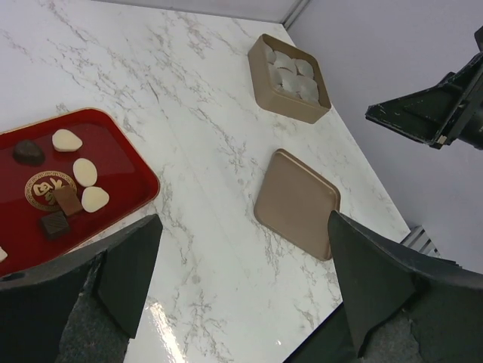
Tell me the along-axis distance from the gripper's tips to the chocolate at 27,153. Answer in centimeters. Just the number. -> 17.8
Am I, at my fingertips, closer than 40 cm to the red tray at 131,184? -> Yes.
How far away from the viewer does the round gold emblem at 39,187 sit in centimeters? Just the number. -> 36.6
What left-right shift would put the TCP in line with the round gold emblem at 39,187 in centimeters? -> left 25.6
